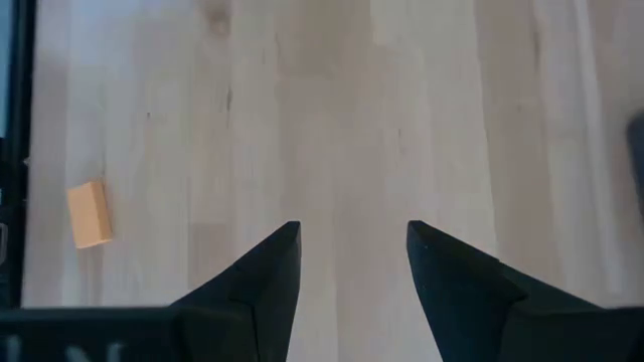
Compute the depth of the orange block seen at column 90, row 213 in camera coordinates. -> Roughly 32.3 centimetres
